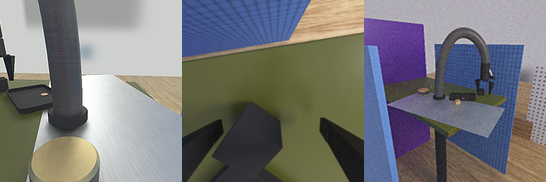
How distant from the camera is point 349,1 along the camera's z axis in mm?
829

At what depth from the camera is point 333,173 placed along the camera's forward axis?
151 millimetres

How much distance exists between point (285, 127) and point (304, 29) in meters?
0.987

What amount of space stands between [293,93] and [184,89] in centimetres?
12.7

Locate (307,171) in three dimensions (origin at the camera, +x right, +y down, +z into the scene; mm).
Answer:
(50, 118, 151)

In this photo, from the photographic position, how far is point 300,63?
0.113 m

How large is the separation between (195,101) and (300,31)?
991 millimetres

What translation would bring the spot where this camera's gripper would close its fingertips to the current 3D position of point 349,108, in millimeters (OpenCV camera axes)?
(97, -16, 10)

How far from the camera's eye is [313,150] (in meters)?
0.142

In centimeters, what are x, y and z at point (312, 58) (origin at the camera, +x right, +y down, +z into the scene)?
(4.3, -3.5, 11.2)

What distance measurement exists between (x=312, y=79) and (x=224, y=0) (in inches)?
13.14

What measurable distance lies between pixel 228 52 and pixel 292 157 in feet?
3.341

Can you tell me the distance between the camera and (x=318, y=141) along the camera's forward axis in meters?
0.138

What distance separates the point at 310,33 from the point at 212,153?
1038 mm

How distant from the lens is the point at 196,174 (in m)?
0.157

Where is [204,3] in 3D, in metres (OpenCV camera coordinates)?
(-0.180, -0.234, 0.287)

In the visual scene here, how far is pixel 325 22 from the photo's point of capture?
2.861ft

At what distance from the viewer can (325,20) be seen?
86.7 centimetres

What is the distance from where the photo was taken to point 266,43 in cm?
92.4
